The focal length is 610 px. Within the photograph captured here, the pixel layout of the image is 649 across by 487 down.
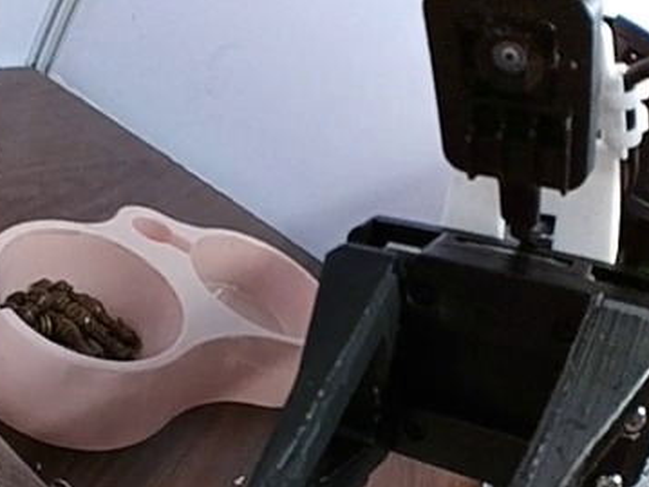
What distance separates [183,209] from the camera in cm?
61.7

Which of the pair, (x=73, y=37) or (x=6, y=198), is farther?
(x=73, y=37)

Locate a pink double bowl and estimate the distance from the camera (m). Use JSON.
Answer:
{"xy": [185, 343], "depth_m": 0.348}

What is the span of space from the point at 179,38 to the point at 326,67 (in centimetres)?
19.6

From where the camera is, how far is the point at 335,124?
2.339ft

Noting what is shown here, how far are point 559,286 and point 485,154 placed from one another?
37mm

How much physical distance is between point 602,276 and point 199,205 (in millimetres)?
537

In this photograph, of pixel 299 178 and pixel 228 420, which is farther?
pixel 299 178

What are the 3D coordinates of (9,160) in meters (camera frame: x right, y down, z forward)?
(-0.288, -0.083, 0.510)

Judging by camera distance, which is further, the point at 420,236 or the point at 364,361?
the point at 420,236

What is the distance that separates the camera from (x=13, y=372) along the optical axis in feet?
0.92

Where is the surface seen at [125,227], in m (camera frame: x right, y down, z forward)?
(-0.142, -0.014, 0.422)

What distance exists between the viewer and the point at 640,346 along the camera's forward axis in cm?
11.9

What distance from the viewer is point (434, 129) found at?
685 mm

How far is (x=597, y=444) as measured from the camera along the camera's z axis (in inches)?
4.20

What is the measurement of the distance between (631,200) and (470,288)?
0.09m

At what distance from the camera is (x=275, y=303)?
0.51 m

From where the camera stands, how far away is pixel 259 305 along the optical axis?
51.0 cm
